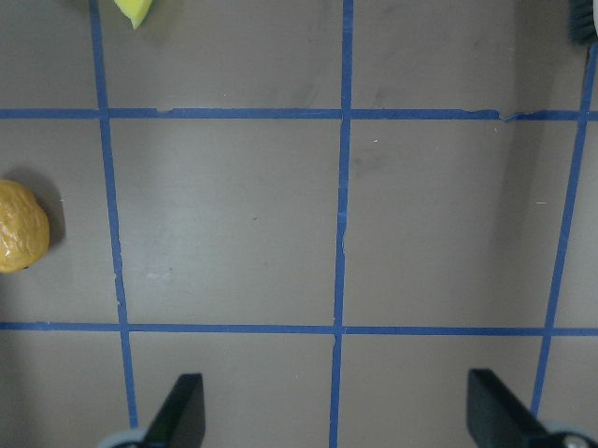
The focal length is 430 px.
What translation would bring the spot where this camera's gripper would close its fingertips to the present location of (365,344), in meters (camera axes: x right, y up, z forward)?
(0.060, -0.083, 0.340)

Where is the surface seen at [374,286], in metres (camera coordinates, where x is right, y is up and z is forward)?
(0.078, -0.072, 0.481)

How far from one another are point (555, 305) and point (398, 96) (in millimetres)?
294

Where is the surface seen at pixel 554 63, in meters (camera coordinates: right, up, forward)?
(0.244, 0.155, 0.420)

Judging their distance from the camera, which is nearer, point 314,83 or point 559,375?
point 314,83

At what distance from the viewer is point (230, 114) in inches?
17.23

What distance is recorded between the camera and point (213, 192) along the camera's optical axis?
45.8 cm

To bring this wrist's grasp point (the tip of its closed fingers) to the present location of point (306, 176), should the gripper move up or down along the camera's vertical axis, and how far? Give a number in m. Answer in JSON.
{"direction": "up", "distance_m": 0.106}

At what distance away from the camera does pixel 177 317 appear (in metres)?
0.495

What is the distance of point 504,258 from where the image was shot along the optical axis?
0.471m

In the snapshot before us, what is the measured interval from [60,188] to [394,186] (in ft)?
1.166

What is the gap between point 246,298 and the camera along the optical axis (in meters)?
0.487

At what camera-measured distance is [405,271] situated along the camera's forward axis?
1.562ft

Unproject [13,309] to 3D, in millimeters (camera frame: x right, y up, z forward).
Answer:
(-336, -102, 496)

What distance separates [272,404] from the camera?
52.1cm

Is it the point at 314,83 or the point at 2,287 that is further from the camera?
the point at 2,287

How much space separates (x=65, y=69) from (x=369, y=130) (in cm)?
31.0

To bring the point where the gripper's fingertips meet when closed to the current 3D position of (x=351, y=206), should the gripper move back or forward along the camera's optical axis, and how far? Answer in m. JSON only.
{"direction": "forward", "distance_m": 0.300}

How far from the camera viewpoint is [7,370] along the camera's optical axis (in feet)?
1.692

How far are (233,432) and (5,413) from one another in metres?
0.285

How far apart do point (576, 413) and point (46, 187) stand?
26.13 inches

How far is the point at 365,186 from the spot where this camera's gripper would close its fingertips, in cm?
31.4

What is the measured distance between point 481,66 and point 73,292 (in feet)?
1.637

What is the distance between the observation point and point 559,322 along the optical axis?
0.489 meters

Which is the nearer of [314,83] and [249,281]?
[314,83]
